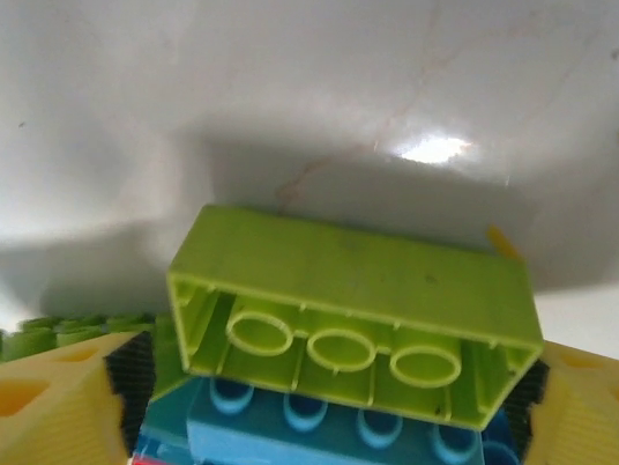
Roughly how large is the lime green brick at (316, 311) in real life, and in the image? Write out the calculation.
Actual size: about 6.4 cm
Endpoints: (168, 284), (542, 352)
Size in pixels = sqrt((542 - 168)^2 + (352 - 284)^2) = 380 px
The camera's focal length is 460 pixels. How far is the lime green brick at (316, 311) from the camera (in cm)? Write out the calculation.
Distance = focal length * actual size / size in pixels = 460 * 6.4 / 380 = 7.7 cm
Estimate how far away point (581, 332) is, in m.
0.103
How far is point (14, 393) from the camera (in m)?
0.071
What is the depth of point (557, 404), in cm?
7.2
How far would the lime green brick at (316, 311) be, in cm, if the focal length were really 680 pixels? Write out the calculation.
Distance = focal length * actual size / size in pixels = 680 * 6.4 / 380 = 11.5 cm
